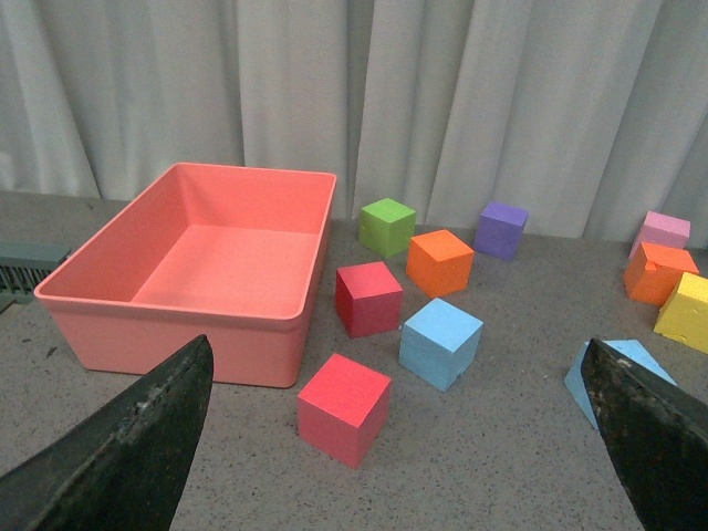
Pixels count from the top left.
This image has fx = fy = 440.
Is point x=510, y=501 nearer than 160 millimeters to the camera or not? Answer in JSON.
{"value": false}
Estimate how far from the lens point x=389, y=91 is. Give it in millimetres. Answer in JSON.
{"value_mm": 622}
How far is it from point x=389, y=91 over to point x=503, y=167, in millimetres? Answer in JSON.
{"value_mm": 216}
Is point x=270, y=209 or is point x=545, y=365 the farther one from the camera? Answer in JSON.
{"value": "point x=270, y=209"}
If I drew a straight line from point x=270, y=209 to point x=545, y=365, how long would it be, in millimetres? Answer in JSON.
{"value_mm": 437}
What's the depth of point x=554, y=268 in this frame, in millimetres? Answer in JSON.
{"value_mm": 662}
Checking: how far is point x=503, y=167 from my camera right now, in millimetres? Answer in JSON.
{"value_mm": 688}
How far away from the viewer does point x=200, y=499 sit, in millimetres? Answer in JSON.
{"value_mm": 342}
